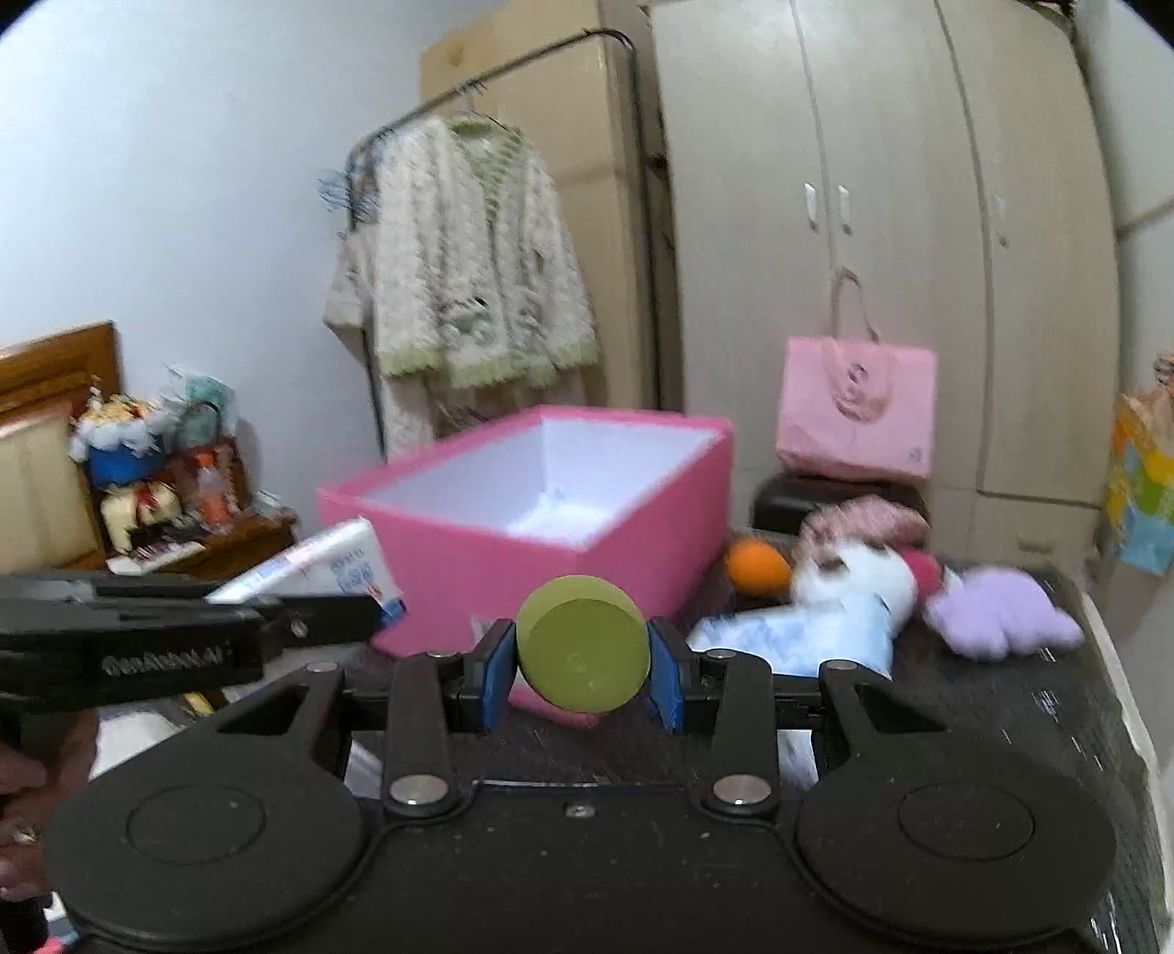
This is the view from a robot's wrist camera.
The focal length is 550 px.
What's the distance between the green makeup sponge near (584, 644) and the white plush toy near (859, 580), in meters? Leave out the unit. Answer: 0.236
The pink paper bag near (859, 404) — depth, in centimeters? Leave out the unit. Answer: 94.1
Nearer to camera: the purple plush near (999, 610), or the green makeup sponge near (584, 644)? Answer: green makeup sponge
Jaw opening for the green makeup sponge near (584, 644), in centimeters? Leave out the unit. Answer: 3.2
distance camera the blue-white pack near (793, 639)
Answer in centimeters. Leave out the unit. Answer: 27.3
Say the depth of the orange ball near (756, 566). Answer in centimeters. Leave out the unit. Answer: 38.6
